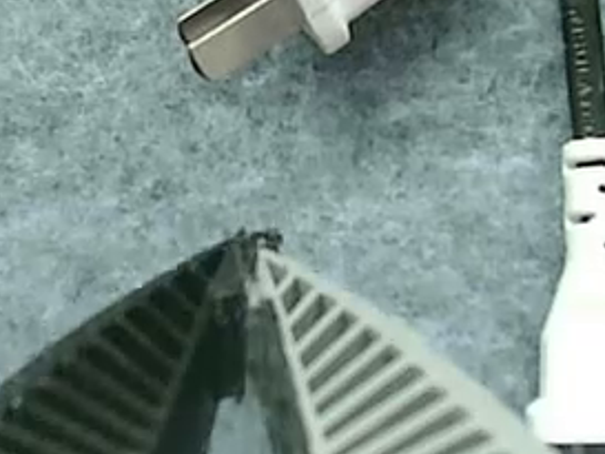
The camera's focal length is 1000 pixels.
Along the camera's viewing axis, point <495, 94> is 14 cm out.
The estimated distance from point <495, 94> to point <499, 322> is 3 cm.
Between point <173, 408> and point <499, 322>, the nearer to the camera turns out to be point <173, 408>.
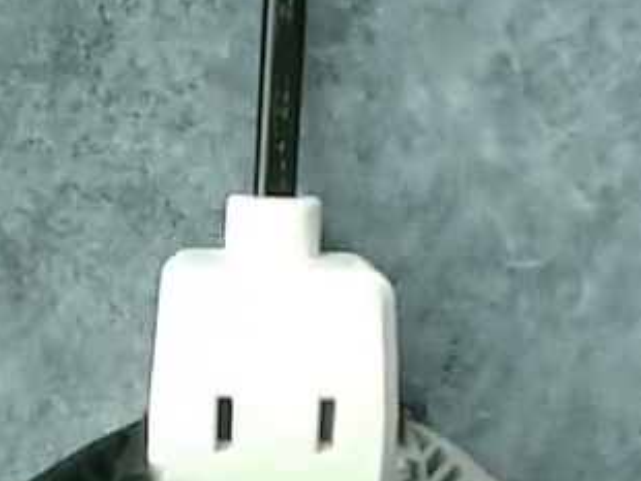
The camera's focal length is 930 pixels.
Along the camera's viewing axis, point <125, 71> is 12 cm out.
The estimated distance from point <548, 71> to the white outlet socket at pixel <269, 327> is 5 cm.
